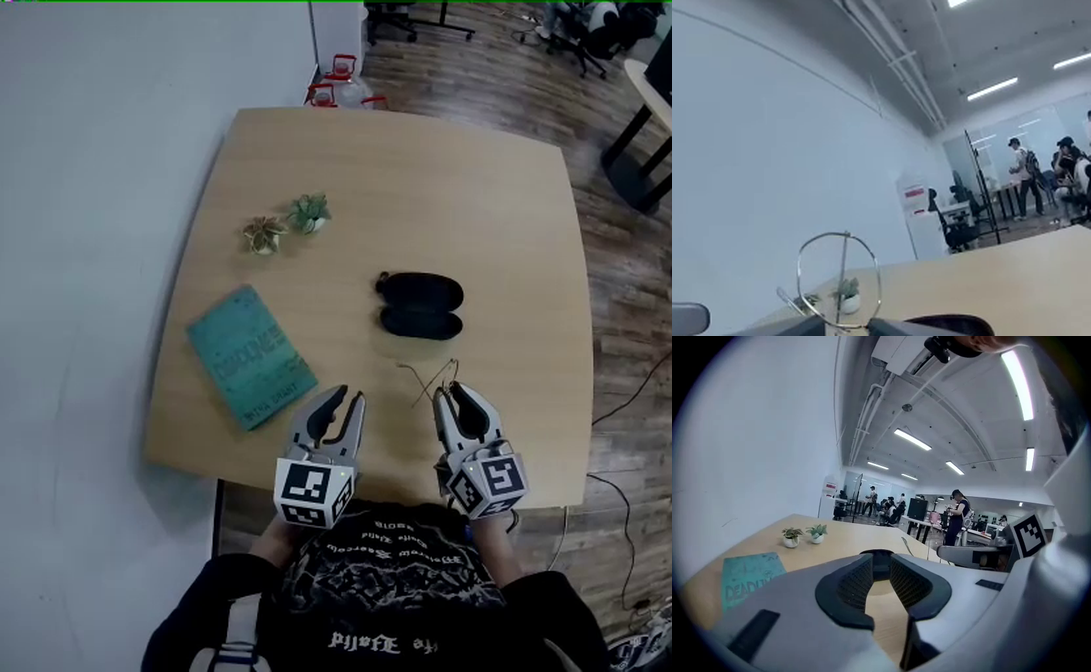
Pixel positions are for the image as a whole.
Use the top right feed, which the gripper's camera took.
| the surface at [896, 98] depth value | 387 centimetres |
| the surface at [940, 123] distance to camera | 515 centimetres |
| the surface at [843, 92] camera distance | 195 centimetres |
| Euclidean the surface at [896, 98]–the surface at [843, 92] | 208 centimetres |
